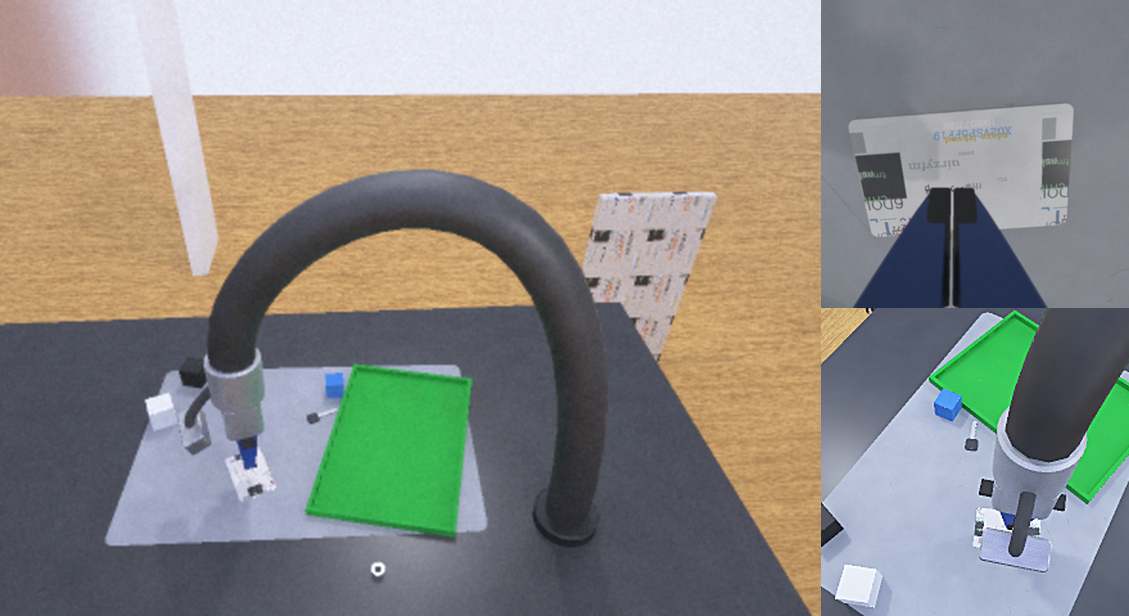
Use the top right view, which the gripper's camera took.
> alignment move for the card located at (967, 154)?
6 millimetres to the right, 11 millimetres up
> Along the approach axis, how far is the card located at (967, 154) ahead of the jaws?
~23 millimetres
